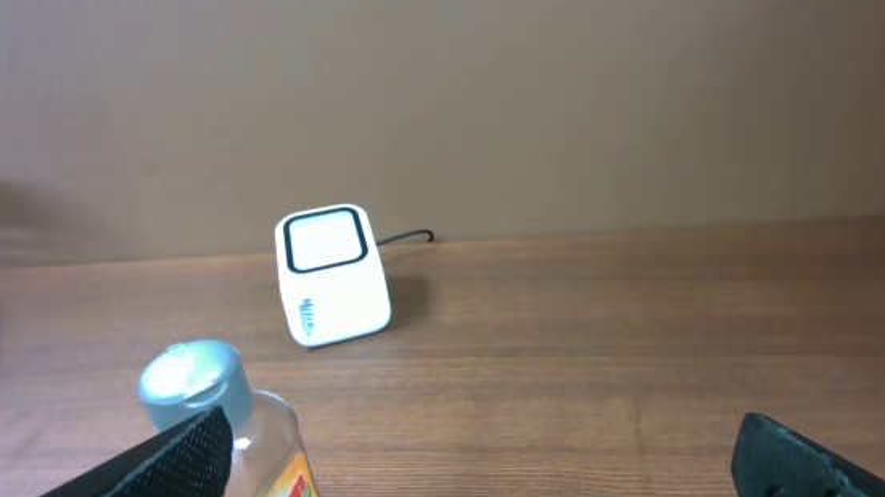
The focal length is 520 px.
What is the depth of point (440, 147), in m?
0.59
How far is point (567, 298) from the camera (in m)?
0.50
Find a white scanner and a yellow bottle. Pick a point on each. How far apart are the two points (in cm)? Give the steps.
White scanner: at (335, 298), depth ≈ 45.0 cm
Yellow bottle: at (192, 378), depth ≈ 16.8 cm
Difference across the image ≈ 3.3 cm
Depth difference = 45.0 − 16.8 = 28.2 cm
Straight-line distance = √(difference across the image² + depth difference²) = √(3.3² + 28.2²) = 28.4 cm
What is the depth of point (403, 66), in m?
0.55
